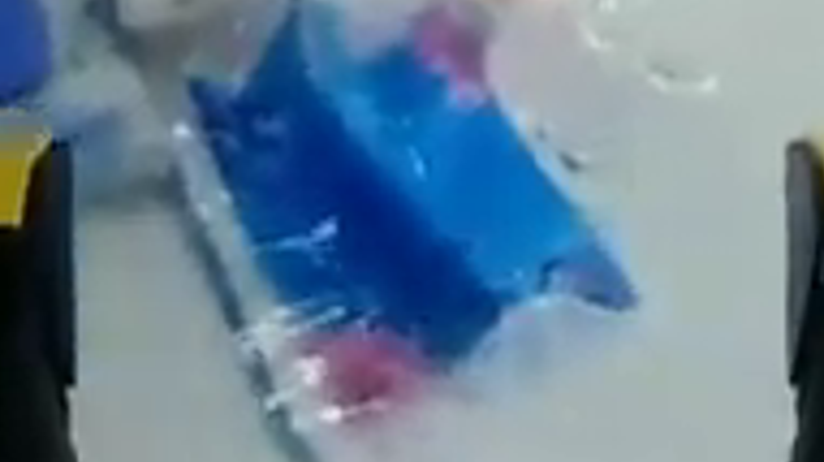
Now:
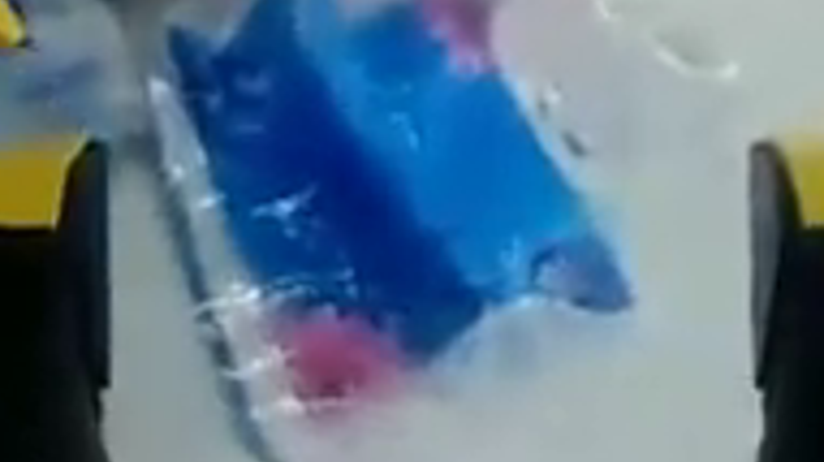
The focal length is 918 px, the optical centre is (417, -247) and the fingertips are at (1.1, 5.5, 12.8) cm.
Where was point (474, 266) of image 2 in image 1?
[490, 272]
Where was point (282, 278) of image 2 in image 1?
[311, 300]
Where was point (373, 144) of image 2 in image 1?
[385, 171]
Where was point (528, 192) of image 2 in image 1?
[530, 209]
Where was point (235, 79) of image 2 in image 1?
[252, 122]
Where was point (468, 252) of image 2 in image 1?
[483, 261]
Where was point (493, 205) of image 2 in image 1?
[499, 223]
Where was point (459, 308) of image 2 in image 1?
[478, 314]
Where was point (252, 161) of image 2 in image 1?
[275, 198]
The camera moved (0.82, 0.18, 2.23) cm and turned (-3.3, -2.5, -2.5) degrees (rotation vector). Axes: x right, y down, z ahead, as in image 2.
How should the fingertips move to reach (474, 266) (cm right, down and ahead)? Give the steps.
Match in image 1: (490, 272)
Lens distortion: too large to triangulate
Estimated depth ≈ 17.3 cm
Right of the camera ≈ 1.2 cm
Down from the camera ≈ 10.9 cm
Offset = (right, down, depth) − fingertips = (1.2, 10.9, 17.3) − (1.1, 5.5, 12.8) = (0.1, 5.4, 4.5) cm
If I closed now, would that point be between the fingertips? no
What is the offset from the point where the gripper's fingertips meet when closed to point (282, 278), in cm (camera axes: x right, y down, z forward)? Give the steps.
Match in image 1: (311, 300)
Lens distortion: too large to triangulate
Estimated depth ≈ 20.3 cm
Right of the camera ≈ -3.4 cm
Down from the camera ≈ 13.3 cm
Offset = (right, down, depth) − fingertips = (-3.4, 13.3, 20.3) − (1.1, 5.5, 12.8) = (-4.5, 7.8, 7.5) cm
If I closed now, would that point be between the fingertips? no
